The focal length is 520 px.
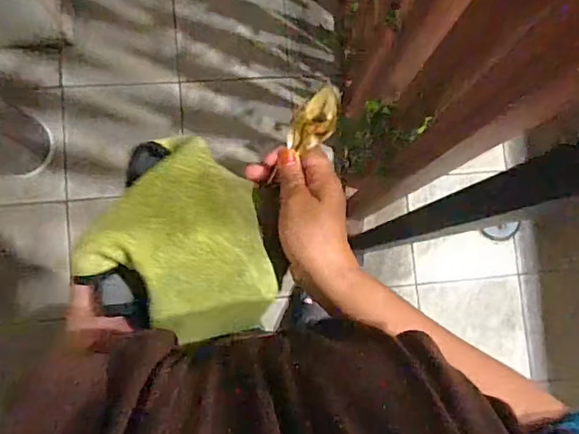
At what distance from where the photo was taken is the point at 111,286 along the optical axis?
39.5 centimetres

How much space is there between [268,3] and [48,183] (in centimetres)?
75.8

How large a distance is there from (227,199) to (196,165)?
36 millimetres

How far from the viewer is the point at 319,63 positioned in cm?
144.3

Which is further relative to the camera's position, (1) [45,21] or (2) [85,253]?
(1) [45,21]

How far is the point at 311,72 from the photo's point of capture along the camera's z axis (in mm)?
1425

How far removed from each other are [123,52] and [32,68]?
22.6cm

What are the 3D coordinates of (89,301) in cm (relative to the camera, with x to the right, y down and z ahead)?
(-15.2, 6.4, 40.6)

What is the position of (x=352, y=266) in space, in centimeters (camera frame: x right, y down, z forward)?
(4.9, 3.8, 39.8)

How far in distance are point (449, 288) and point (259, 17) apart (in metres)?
0.905

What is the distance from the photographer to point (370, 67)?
1.317m

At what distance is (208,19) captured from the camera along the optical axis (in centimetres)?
147.0

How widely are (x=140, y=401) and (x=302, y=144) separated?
8.93 inches

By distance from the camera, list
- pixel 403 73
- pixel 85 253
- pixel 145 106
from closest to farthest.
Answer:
pixel 85 253, pixel 403 73, pixel 145 106

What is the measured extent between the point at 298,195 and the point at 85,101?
117.2cm

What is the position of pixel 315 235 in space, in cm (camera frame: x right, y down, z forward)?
(2.0, 1.4, 39.5)

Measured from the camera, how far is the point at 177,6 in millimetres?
1464

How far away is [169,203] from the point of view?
1.284 feet

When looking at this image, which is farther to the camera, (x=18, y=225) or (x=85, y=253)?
(x=18, y=225)

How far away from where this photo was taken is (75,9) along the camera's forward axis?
1372 mm

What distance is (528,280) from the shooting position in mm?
1353

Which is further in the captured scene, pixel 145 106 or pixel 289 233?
pixel 145 106

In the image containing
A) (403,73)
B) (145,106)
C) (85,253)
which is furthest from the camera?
(145,106)
